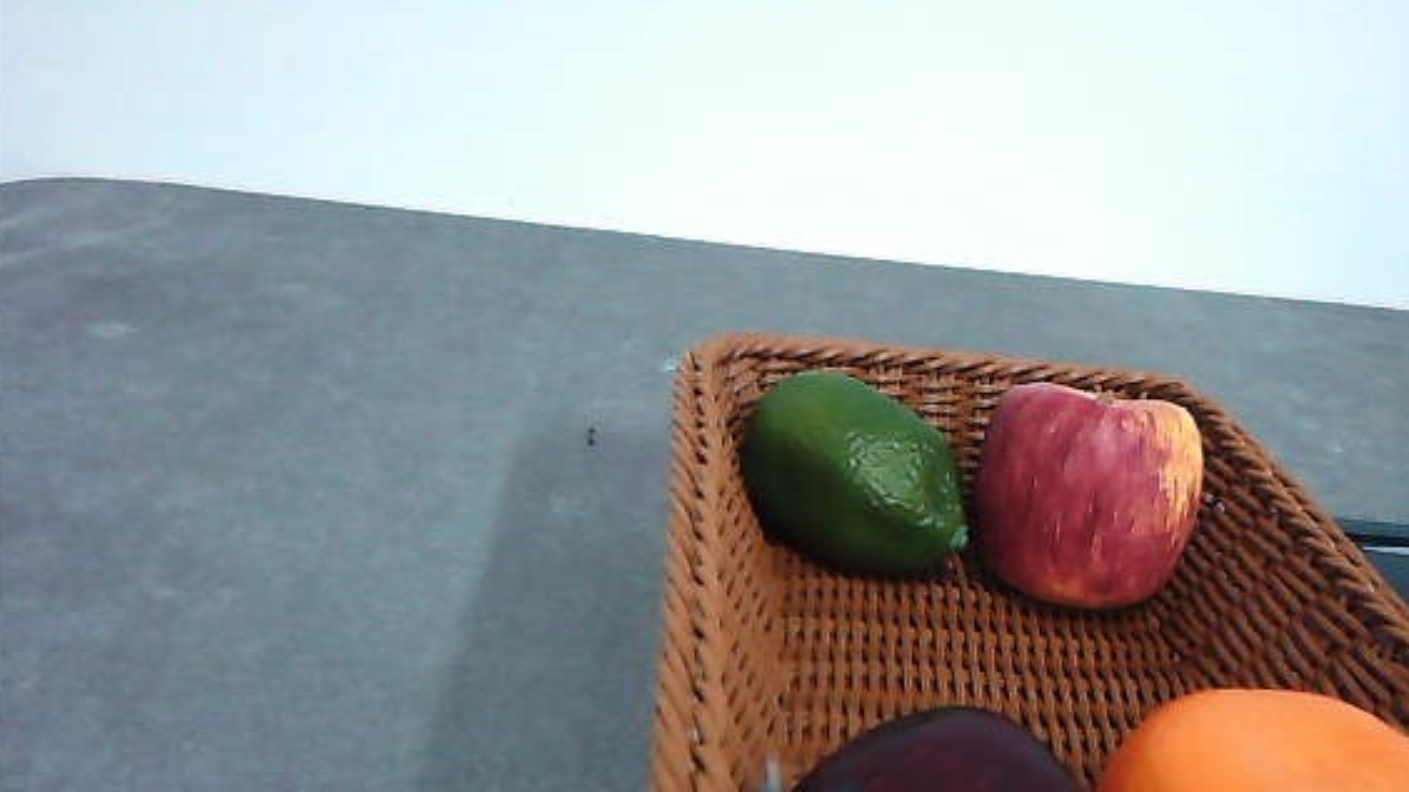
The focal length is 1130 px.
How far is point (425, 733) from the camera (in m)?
0.305
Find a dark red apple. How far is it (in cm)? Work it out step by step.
Position in the image: (1087, 483)
Edge pixels: (975, 480), (1194, 515)
Size in the image = sqrt((1194 - 975)^2 + (515 - 480)^2) = 222 px
Real size: about 6.7 cm
Distance from the camera = focal length * real size / size in the image = 1130 * 6.7 / 222 = 34.1 cm
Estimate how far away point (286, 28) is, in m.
0.622
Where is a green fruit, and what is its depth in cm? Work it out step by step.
Position in the image: (853, 478)
Edge pixels: (750, 421), (964, 540)
Size in the image = sqrt((964 - 750)^2 + (540 - 421)^2) = 245 px
Real size: about 8.0 cm
Distance from the camera = focal length * real size / size in the image = 1130 * 8.0 / 245 = 36.9 cm
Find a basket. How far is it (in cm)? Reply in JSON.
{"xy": [793, 653], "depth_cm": 33.7}
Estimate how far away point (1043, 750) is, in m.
0.227
